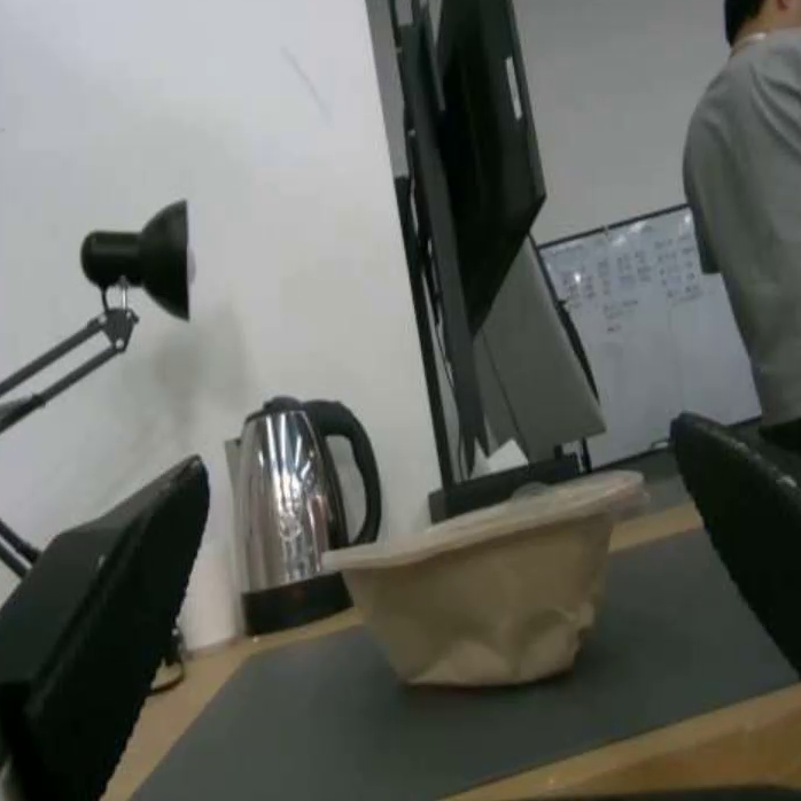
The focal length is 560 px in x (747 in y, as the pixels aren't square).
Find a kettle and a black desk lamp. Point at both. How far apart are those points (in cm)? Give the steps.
Kettle: at (304, 512), depth ≈ 73.4 cm
Black desk lamp: at (132, 254), depth ≈ 69.8 cm
Difference across the image ≈ 32.8 cm
Depth difference = 73.4 − 69.8 = 3.6 cm
Straight-line distance = √(difference across the image² + depth difference²) = √(32.8² + 3.6²) = 33.0 cm
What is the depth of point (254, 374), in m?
0.896
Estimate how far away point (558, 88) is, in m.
3.125
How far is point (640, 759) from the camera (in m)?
0.194
